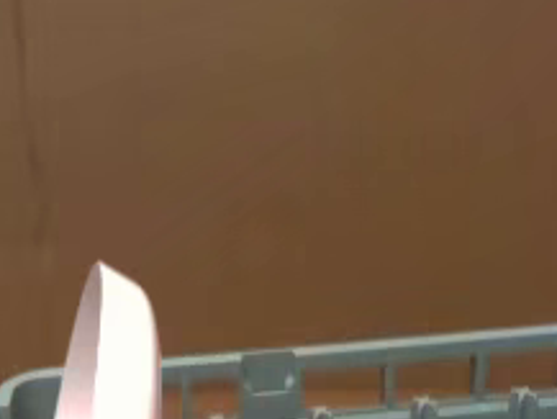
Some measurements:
Is the spot at pixel 8,266 set back farther from the camera than the spot at pixel 178,407? Write 1 for yes and 0 for no. 1
does the spot at pixel 222,273 sit further than 400 millimeters away from the lens
Write 1 for yes and 0 for no. 1
In this picture, how far from the camera is the spot at pixel 286,188? 610 millimeters.
What is the depth value of the spot at pixel 417,317? Its depth is about 639 millimeters.
